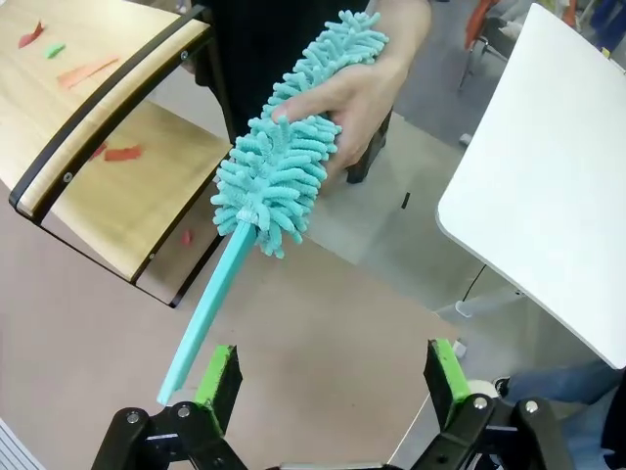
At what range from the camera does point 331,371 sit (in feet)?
1.592

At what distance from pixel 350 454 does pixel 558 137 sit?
0.751 m

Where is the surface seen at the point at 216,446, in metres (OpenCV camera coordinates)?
(-0.024, 0.055, 0.086)

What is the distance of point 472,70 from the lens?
1.737m

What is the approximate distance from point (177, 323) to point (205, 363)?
0.076 meters

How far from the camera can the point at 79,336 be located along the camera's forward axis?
0.514m

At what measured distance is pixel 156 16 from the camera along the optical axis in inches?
11.26

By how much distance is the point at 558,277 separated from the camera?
52.3cm

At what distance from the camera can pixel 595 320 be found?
494mm

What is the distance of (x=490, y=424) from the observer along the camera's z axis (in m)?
0.083

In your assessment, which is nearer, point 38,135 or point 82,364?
point 38,135

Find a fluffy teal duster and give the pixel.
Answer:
(279, 187)

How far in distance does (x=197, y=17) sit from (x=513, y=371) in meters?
1.612

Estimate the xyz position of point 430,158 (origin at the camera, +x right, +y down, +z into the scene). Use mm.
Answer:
(603, -407, 1574)

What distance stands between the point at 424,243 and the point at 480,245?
0.933 meters

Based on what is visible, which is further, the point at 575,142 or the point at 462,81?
the point at 462,81

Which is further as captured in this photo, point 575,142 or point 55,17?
point 575,142

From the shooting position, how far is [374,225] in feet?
4.873
